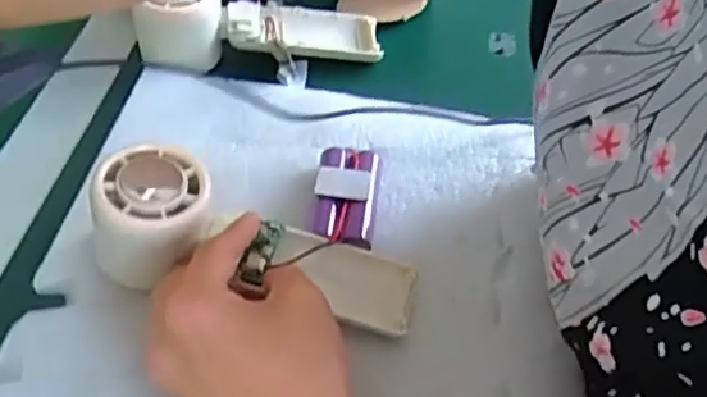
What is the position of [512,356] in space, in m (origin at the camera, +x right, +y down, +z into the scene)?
(0.077, 0.077, 0.367)

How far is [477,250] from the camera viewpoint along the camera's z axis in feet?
1.346

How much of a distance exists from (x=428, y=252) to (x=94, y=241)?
0.179 metres

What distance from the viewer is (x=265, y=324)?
1.000 feet

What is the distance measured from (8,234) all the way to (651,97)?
1.158 ft

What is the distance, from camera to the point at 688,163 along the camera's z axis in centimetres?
25.7

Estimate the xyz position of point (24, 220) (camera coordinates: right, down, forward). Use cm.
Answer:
(-19.3, 1.3, 44.3)

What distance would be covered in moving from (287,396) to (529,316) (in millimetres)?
149

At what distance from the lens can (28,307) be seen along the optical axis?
378 mm

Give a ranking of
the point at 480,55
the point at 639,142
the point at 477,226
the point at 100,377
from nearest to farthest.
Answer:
the point at 639,142 < the point at 100,377 < the point at 477,226 < the point at 480,55

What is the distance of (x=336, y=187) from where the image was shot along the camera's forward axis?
413 millimetres

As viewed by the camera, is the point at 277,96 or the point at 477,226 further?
the point at 277,96

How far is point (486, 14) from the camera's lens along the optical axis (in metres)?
0.570

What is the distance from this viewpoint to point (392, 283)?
0.381 m

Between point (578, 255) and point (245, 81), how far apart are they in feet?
0.858

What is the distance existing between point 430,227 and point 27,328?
213 mm

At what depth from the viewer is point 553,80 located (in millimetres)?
299

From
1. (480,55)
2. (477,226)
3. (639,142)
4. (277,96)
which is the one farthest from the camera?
(480,55)

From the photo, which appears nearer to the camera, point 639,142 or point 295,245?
point 639,142

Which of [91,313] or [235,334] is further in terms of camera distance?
[91,313]

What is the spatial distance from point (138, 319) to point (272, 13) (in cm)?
25.5

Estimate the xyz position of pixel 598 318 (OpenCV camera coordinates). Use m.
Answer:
(0.098, 0.048, 0.302)

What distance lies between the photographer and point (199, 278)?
0.318 metres
